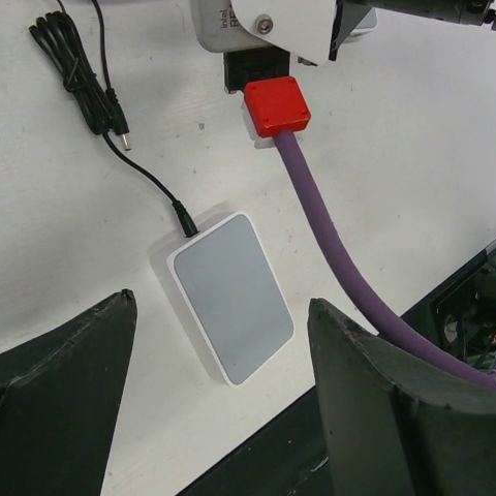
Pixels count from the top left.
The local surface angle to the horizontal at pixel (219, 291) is 1 degree.
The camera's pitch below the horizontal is 52 degrees.
